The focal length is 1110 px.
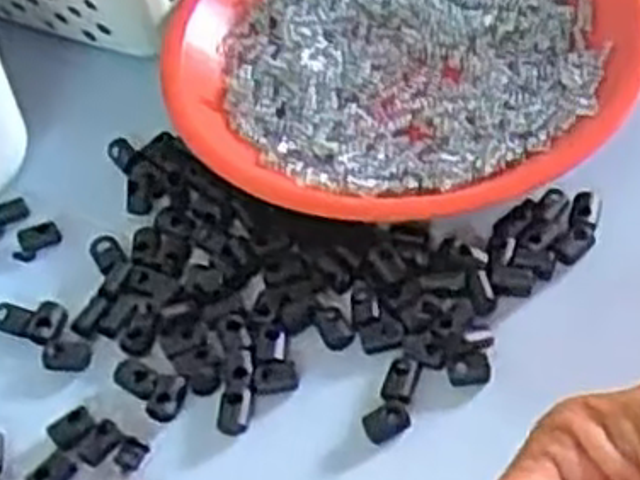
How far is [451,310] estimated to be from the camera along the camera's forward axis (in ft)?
1.29

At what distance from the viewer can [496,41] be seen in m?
0.47

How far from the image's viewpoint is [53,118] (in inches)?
19.12

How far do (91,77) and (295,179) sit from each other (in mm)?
125

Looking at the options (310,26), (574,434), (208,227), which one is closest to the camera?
(574,434)

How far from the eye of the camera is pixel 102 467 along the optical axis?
37.4 cm

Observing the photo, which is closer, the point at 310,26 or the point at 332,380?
the point at 332,380

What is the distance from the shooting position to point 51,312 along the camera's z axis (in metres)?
0.42

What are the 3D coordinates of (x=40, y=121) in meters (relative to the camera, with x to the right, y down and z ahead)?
(-0.117, -0.050, 0.486)

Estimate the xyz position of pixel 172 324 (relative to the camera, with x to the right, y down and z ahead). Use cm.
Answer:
(-5.2, 3.0, 40.4)

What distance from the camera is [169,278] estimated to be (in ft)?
1.37

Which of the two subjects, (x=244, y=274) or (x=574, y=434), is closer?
(x=574, y=434)

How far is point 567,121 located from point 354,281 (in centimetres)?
10.5

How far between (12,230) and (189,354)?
9.9 centimetres

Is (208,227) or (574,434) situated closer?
(574,434)

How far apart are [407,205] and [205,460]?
0.12m

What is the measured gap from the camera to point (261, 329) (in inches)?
15.63

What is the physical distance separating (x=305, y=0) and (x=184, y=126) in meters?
0.09

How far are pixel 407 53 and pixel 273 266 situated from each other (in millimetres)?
119

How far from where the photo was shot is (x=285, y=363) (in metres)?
0.39

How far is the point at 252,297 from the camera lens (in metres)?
0.41

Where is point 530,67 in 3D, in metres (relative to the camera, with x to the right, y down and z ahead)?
(0.086, -0.071, 0.451)

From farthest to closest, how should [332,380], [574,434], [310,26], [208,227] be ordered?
[310,26] > [208,227] > [332,380] > [574,434]
